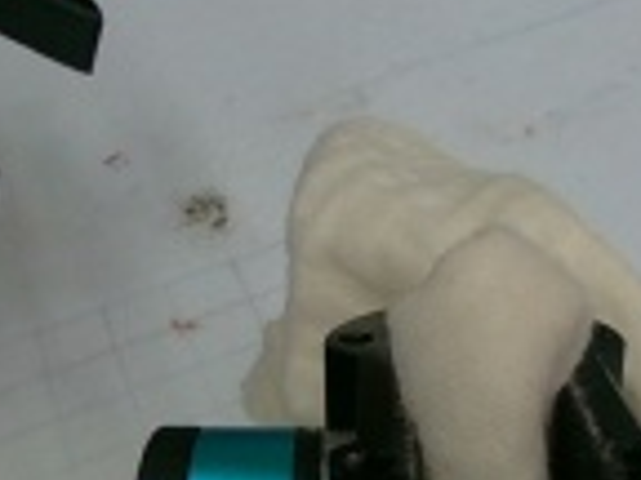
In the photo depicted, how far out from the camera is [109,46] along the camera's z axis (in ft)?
1.49

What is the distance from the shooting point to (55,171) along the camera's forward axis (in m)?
0.40

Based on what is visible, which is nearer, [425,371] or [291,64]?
[425,371]

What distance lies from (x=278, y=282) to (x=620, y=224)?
120 millimetres

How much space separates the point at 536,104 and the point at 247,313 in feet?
0.48

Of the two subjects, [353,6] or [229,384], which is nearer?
[229,384]

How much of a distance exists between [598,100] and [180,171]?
165 millimetres

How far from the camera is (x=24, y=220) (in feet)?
1.23

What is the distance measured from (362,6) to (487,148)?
0.374ft

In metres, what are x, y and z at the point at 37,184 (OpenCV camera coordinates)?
(-0.111, -0.021, 0.390)

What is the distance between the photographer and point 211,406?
301 millimetres

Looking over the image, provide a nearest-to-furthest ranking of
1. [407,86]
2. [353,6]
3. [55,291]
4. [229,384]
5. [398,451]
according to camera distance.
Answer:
[398,451]
[229,384]
[55,291]
[407,86]
[353,6]

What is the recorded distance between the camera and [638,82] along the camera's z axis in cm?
38.6

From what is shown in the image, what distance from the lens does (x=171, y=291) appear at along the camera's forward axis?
339 millimetres

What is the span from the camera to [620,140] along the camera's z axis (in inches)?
14.32

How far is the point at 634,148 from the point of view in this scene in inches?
14.13

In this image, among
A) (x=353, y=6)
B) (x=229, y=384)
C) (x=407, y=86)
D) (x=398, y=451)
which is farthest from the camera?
(x=353, y=6)

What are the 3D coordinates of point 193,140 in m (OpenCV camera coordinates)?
(-0.050, -0.039, 0.397)

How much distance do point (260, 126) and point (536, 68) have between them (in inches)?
4.51

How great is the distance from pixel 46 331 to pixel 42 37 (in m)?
0.10

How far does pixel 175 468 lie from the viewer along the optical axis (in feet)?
0.27

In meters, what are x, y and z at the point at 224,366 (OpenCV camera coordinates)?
(-0.031, 0.041, 0.311)
